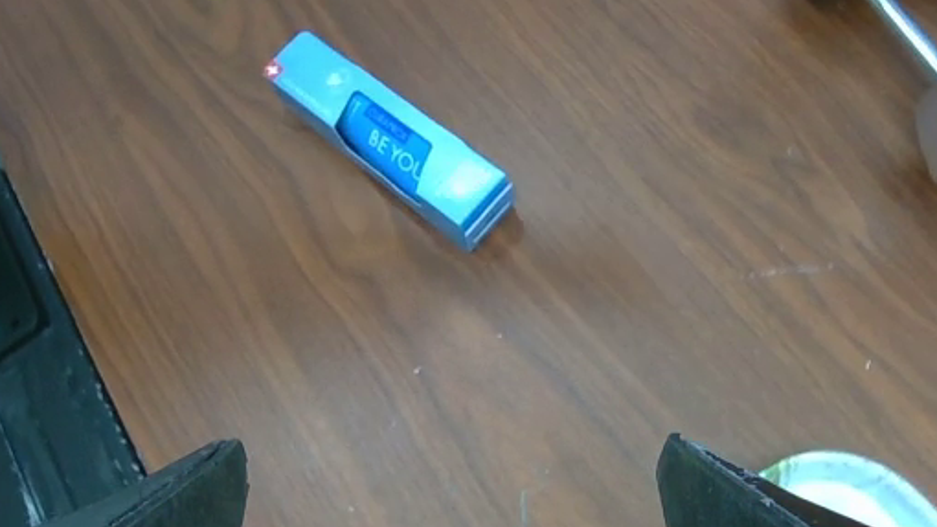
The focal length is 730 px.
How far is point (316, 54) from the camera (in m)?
0.409
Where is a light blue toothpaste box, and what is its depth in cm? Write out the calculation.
Position in the image: (388, 136)
Edges: (364, 168), (412, 106)
Span in pixels = sqrt((412 - 364)**2 + (168 - 106)**2) = 78 px
Physical span ~ 4.5 cm
Depth = focal length * physical span / span in pixels = 730 * 4.5 / 78 = 42.1 cm
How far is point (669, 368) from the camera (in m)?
0.357
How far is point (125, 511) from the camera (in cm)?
10.0
